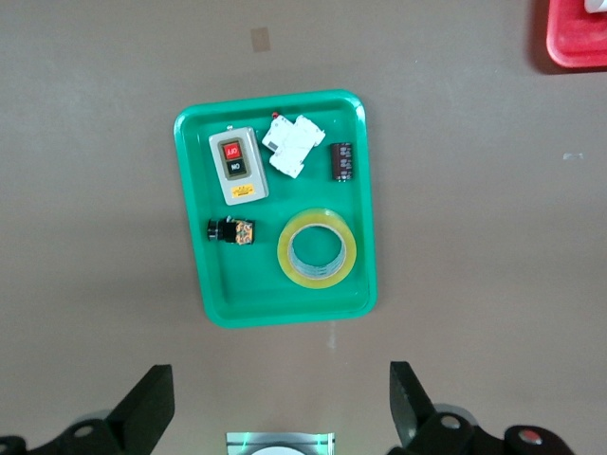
**The white breaker within 300 mm of the fingers' ends? Return a boolean.**
False

**The green tray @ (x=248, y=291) within 700 mm of the fingers' ends? Return a boolean.**
True

**The yellow tape roll within 200 mm of the fingers' ends? Return a boolean.**
False

